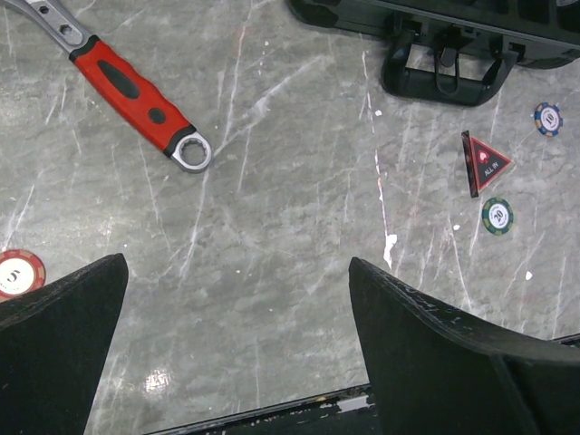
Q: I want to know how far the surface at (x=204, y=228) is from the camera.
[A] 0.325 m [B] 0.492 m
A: [A]
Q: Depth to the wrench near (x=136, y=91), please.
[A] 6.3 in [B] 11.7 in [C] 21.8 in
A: [B]
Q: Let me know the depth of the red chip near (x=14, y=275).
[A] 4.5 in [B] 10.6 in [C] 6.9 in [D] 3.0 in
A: [B]
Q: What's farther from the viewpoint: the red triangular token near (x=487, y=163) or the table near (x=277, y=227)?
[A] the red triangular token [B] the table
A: [A]
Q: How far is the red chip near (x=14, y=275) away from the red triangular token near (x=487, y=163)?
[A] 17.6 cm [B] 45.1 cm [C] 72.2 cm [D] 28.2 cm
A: [B]
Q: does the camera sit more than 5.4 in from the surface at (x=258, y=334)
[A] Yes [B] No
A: [A]
